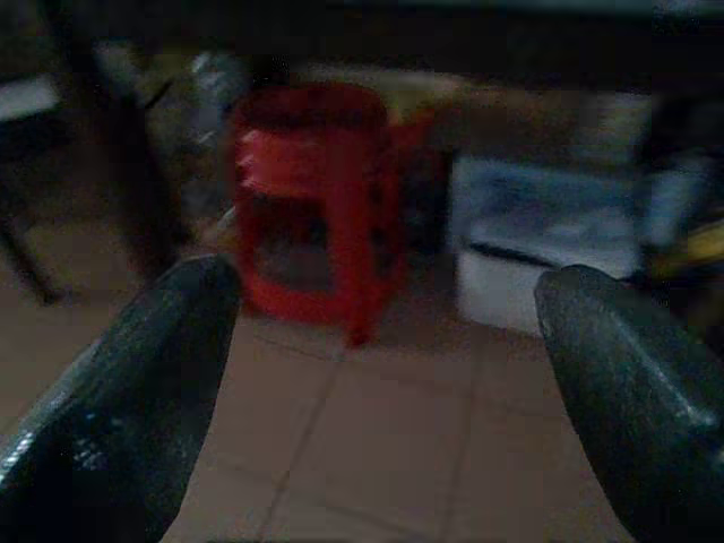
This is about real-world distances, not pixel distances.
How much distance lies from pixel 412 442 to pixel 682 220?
657 mm

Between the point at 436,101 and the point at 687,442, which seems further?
the point at 436,101

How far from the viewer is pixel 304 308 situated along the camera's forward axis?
3.005ft

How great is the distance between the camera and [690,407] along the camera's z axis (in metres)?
0.058

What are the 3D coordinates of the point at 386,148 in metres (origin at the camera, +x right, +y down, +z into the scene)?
(0.048, -0.213, 0.830)

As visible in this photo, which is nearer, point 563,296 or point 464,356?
point 563,296

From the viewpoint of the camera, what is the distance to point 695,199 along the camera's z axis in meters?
0.834

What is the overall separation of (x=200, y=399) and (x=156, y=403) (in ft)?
0.047

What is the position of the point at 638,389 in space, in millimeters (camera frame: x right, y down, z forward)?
(40, 18, 65)

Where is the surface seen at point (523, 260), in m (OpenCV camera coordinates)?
(0.302, -0.009, 0.842)

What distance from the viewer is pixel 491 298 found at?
0.939 meters

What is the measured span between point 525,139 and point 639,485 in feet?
3.232

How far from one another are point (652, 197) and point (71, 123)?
1.056 m

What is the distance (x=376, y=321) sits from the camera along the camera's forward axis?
3.394 ft

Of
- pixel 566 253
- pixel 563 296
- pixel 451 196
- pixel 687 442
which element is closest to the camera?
pixel 687 442

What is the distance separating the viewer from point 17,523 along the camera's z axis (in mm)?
51

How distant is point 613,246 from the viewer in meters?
0.821

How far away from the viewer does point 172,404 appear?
0.222ft

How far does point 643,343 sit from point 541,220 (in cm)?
86.6

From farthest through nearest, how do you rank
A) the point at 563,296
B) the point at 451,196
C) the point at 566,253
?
1. the point at 451,196
2. the point at 566,253
3. the point at 563,296

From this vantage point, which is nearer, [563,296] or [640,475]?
[640,475]

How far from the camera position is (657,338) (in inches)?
2.63

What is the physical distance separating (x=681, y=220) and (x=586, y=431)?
96.7 centimetres
